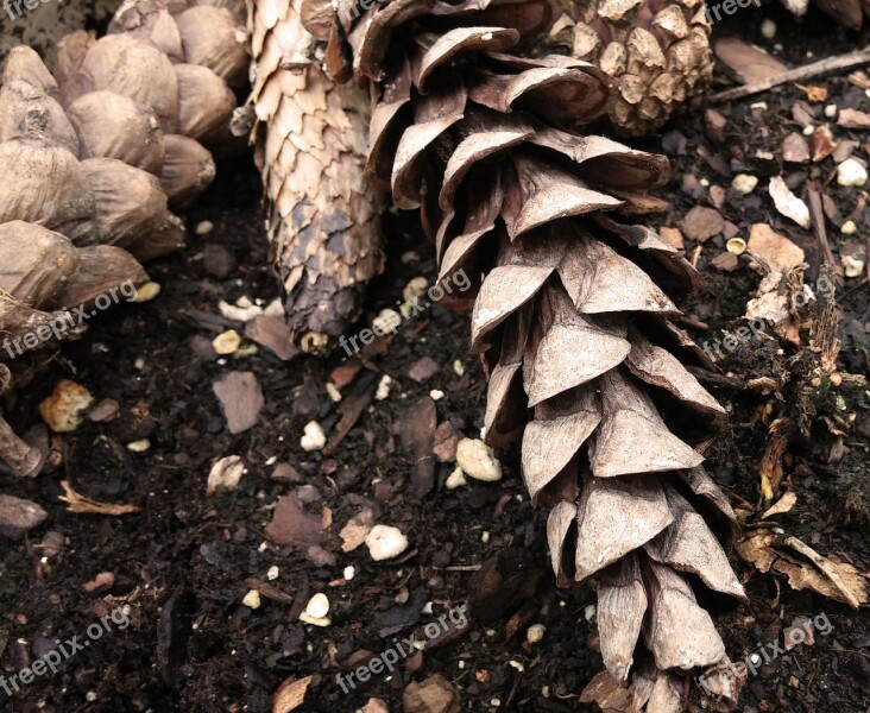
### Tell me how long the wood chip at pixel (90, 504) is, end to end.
1.7 cm

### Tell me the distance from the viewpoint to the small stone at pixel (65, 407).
29.6 cm

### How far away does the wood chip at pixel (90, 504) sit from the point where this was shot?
28.9 cm

